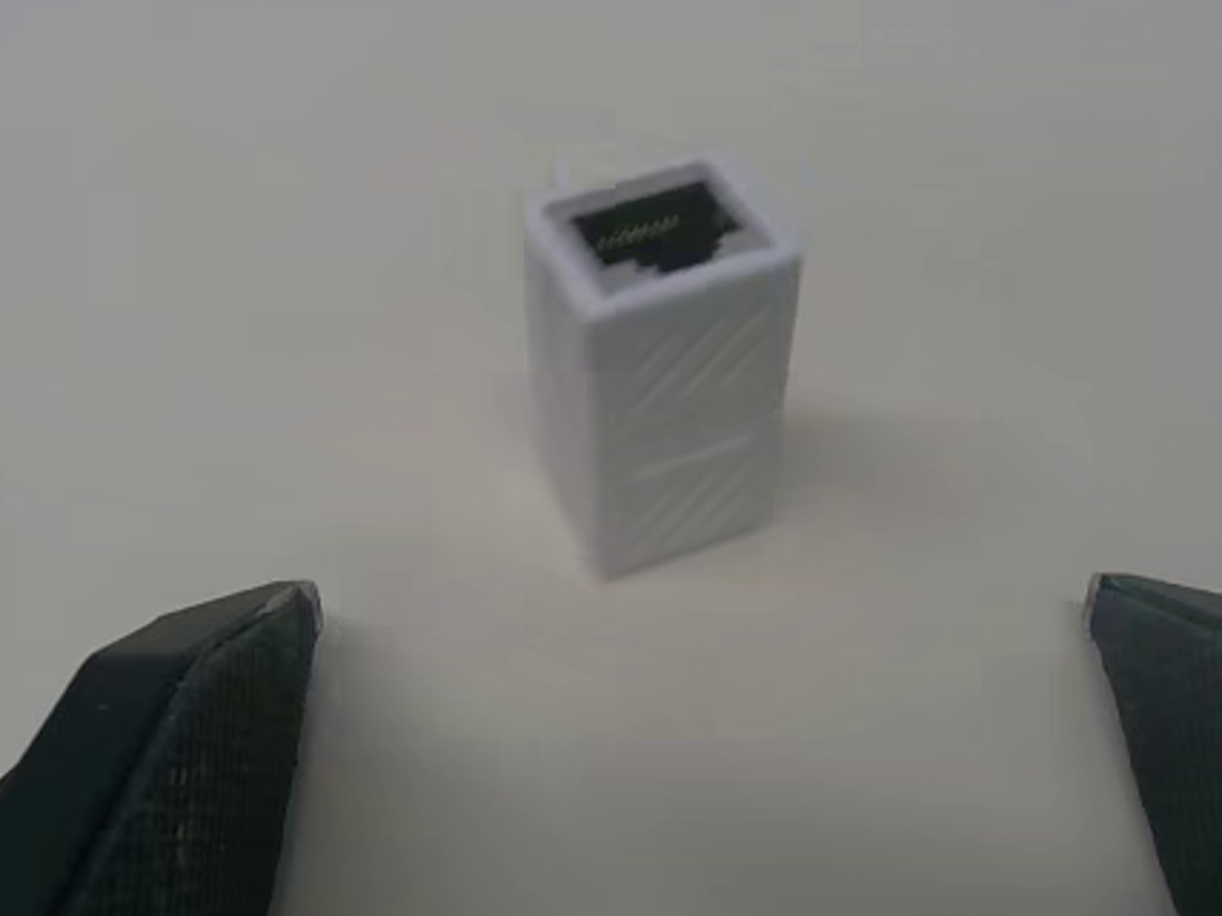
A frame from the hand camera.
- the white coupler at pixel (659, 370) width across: 24 millimeters
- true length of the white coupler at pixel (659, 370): 37 millimeters
